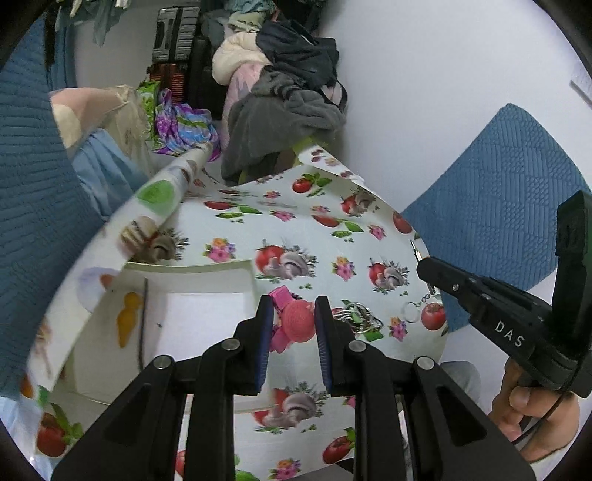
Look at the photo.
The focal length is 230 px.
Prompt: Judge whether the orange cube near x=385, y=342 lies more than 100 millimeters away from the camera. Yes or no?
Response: Not in the image.

Prompt: How long would a straight line from the tomato-print tablecloth near x=332, y=236 to the point at x=234, y=209 be?
Response: Around 217 millimeters.

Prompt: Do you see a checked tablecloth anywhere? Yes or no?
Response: No.

Prompt: Which object, the point at x=209, y=94 or the point at x=328, y=165, has more distance to the camera?
Response: The point at x=209, y=94.

Prompt: Need depth of the point at x=241, y=196 from the camera.
Response: Around 664 millimeters.

Prompt: Where along the depth axis is the white open cardboard box near x=207, y=292, counting from the camera?
Response: Around 337 millimeters.

